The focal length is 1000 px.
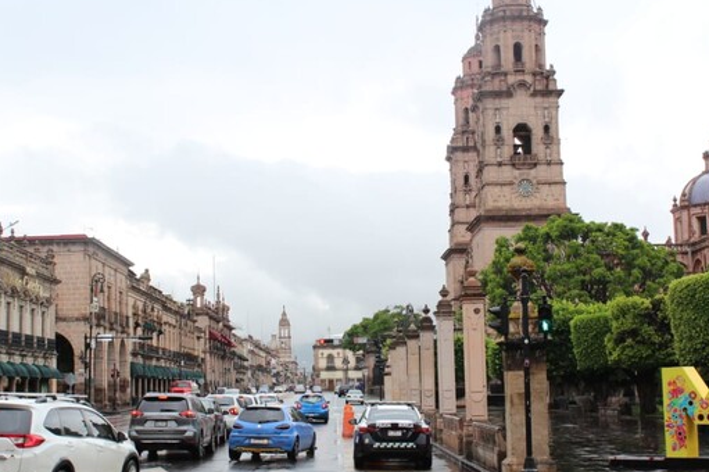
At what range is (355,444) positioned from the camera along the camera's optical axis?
2313 cm

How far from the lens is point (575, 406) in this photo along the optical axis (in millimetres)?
63323

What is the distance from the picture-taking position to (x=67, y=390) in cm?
7667

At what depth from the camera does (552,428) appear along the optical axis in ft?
131

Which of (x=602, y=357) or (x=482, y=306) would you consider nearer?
(x=482, y=306)

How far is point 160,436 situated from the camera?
2518cm

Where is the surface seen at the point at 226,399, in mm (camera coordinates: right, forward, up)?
(-4994, 38821, -6380)

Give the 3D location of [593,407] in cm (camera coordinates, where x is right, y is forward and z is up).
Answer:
(1385, 5778, -995)

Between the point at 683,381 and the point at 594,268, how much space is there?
43.3 m

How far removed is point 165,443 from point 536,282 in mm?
47117

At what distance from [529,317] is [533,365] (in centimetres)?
99

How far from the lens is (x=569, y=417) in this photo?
51.5 metres

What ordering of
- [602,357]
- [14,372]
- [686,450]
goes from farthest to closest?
[14,372] > [602,357] > [686,450]

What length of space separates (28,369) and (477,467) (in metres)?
47.1

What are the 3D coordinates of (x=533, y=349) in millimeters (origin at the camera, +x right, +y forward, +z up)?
(3472, 19334, -2195)

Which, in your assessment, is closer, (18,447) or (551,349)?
(18,447)

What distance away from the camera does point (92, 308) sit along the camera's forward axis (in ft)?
242

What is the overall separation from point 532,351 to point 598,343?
2986 cm

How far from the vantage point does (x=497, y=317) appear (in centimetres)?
2027

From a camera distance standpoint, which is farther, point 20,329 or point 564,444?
point 20,329

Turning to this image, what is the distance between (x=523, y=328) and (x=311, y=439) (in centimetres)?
967

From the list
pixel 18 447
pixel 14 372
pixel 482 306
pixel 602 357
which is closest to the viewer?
pixel 18 447

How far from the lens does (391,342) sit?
188 ft
